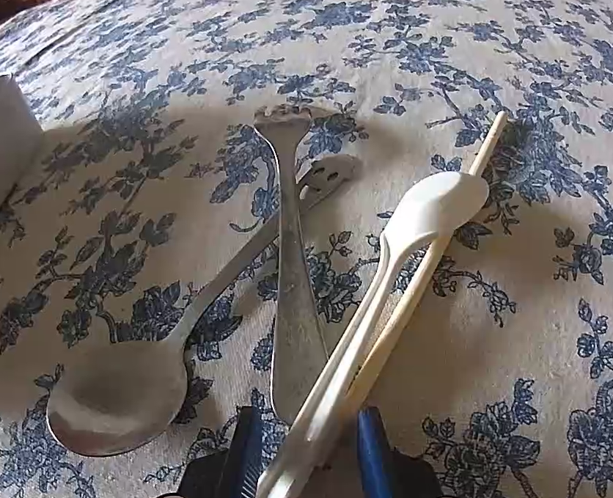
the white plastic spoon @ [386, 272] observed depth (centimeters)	15.4
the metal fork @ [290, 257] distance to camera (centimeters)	16.9
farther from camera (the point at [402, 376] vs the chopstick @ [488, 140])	chopstick @ [488, 140]
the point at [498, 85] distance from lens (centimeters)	24.3
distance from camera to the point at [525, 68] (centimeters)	25.7
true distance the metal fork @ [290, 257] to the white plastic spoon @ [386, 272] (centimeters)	3.7
